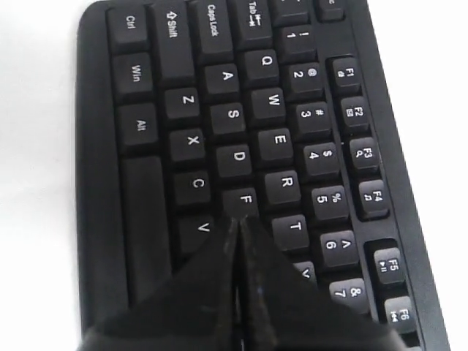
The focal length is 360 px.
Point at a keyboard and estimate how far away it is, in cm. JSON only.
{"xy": [231, 107], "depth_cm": 15.8}
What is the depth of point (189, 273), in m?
0.081
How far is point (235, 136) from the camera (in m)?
0.157
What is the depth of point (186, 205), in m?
0.149
